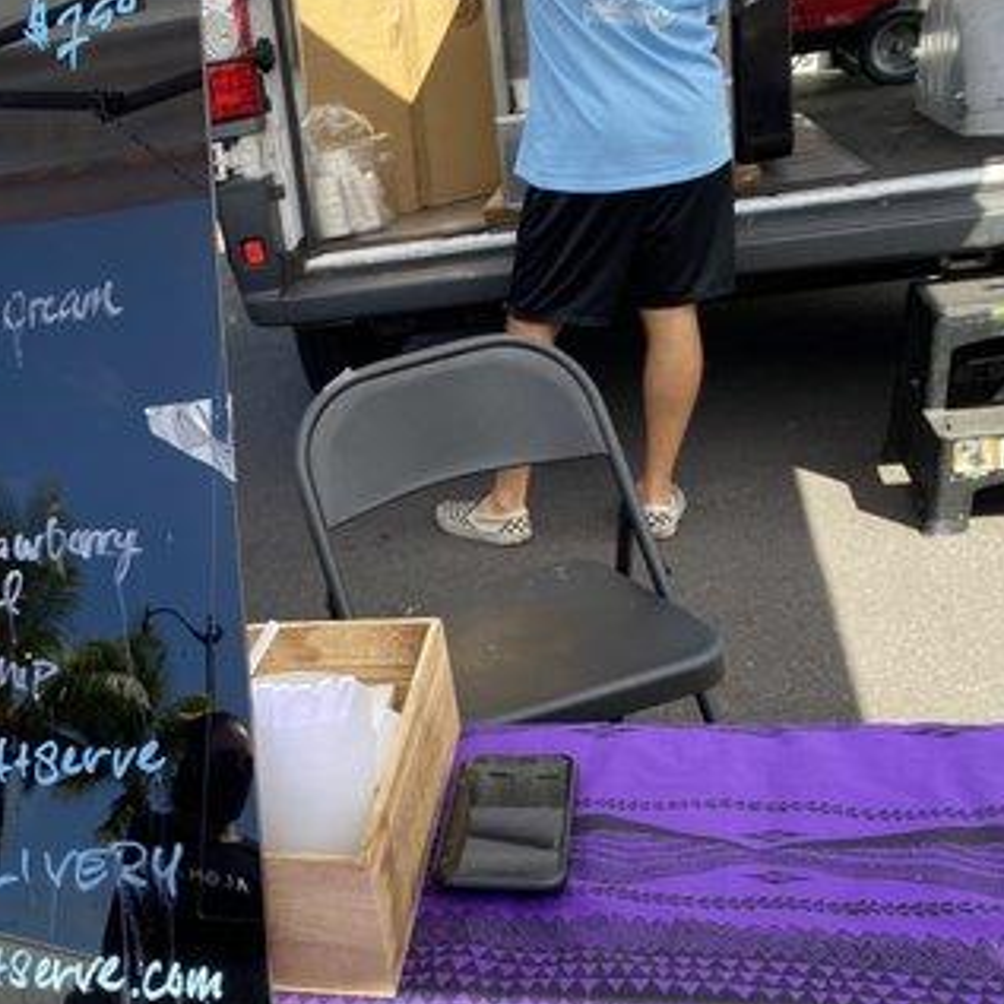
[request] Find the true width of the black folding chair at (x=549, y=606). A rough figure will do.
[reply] 0.4 meters
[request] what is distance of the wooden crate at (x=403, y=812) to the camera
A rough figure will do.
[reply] 1.8 meters
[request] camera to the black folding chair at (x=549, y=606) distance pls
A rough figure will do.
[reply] 2.7 meters
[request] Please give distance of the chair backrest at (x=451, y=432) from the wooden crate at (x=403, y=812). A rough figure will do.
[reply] 1.1 meters
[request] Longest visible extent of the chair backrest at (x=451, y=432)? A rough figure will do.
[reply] 0.4 meters
